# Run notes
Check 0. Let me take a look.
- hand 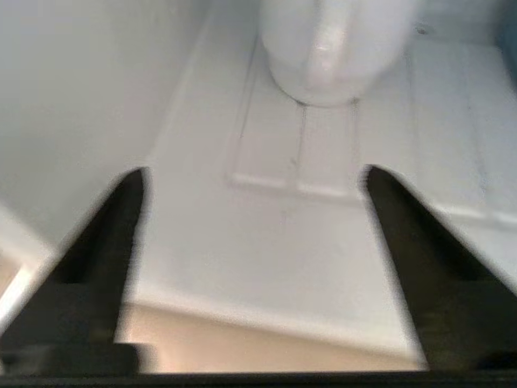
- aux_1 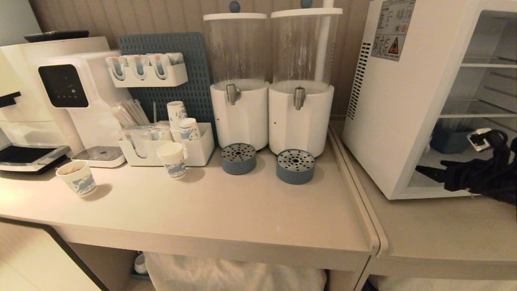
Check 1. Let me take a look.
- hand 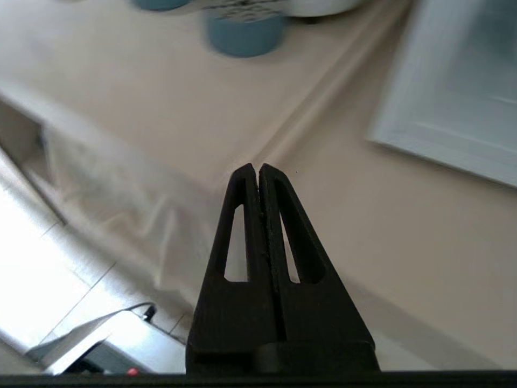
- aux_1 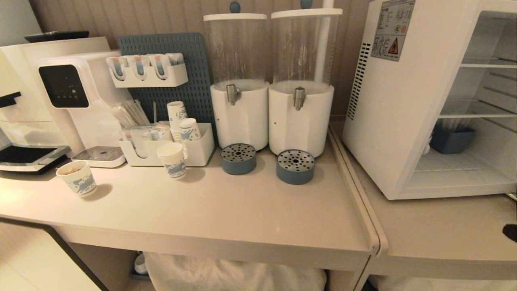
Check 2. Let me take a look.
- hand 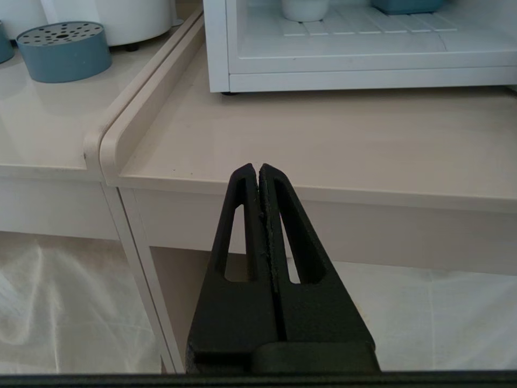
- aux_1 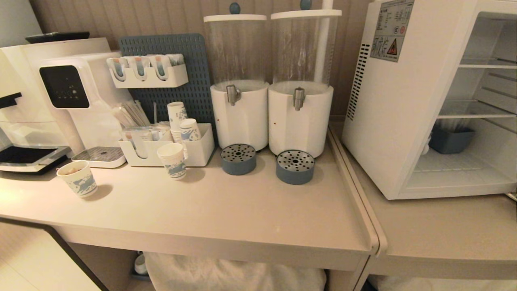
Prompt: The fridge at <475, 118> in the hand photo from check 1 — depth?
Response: 13 inches, roughly.

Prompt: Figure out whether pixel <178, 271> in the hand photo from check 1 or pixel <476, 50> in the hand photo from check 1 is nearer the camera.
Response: Pixel <476, 50> in the hand photo from check 1, I think.

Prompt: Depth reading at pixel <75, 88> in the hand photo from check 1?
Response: It's roughly 17 inches from the lens.

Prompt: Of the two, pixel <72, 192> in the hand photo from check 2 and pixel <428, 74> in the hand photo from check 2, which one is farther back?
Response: Pixel <428, 74> in the hand photo from check 2, it's more distant.

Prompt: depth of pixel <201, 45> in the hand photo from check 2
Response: Depth: 22 inches.

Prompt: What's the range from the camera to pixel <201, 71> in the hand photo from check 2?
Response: Close to 18 inches.

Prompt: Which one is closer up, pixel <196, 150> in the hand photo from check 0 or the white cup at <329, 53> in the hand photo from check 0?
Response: The white cup at <329, 53> in the hand photo from check 0 is in front.

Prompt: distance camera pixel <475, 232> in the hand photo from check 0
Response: That's 7 inches.

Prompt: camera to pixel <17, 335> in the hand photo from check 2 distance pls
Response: It's roughly 25 inches from the lens.

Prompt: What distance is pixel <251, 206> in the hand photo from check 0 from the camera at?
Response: I'd estimate 7 inches.

